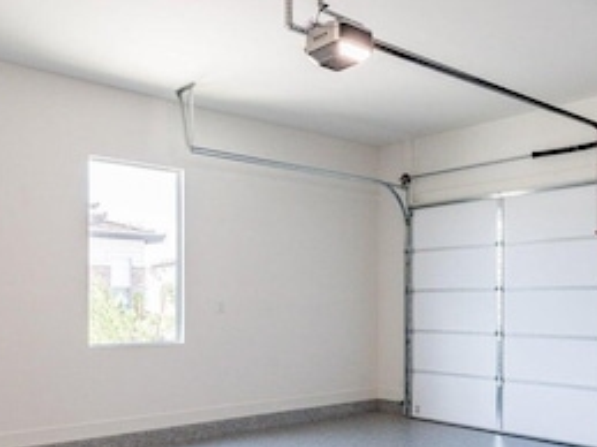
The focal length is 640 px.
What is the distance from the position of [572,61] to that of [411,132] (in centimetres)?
237

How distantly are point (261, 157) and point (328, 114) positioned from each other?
80cm

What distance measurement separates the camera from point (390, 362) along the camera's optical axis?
23.6ft

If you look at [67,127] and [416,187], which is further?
[416,187]

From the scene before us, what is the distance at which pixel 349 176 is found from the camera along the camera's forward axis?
279 inches

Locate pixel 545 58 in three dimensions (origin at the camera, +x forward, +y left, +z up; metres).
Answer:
(4.73, -1.83, 1.18)

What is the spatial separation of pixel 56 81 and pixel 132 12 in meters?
1.51

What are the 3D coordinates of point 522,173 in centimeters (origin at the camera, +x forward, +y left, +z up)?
(610, -217, 46)

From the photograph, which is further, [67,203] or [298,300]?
[298,300]

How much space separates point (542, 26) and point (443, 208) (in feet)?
9.34

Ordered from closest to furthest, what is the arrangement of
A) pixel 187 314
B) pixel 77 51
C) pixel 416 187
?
1. pixel 77 51
2. pixel 187 314
3. pixel 416 187

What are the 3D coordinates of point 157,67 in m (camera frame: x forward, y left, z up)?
(5.31, 1.04, 1.15)

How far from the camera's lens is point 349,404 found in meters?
7.00

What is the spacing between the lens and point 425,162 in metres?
7.11

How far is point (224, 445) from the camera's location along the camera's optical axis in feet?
18.1

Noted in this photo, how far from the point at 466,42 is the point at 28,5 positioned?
9.12ft

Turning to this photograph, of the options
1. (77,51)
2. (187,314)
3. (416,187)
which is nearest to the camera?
(77,51)

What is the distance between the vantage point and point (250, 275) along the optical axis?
6439mm

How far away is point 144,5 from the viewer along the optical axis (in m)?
4.24

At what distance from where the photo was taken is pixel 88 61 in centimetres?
521

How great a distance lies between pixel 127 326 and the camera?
227 inches

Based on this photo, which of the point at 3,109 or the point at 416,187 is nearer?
the point at 3,109

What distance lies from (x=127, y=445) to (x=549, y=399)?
3.76 m
